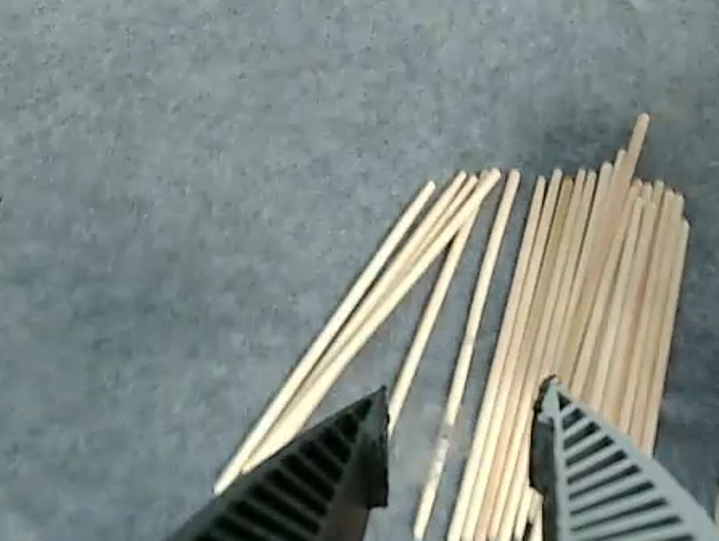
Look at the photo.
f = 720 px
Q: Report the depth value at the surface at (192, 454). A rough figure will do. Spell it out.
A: three hundred sixty-two millimetres
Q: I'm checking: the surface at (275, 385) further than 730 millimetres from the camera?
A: no
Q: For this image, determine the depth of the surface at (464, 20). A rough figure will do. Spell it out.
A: four hundred twenty millimetres
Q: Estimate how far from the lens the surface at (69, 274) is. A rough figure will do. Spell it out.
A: four hundred eighteen millimetres
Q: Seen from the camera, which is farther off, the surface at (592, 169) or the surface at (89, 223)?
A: the surface at (89, 223)
